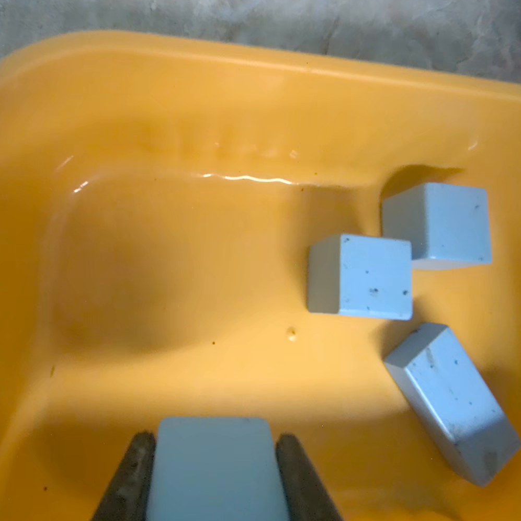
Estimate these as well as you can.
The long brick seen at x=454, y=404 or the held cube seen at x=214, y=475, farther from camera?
long brick

